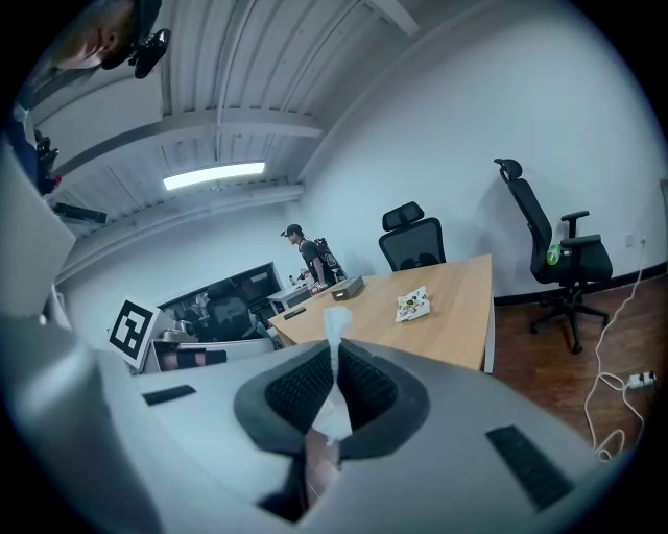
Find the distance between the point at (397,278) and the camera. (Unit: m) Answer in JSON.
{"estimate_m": 0.90}

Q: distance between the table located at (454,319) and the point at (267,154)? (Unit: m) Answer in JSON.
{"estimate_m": 3.09}

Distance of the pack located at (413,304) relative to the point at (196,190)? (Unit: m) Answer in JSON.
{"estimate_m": 3.46}

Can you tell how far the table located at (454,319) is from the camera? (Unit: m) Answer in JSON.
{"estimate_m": 0.34}

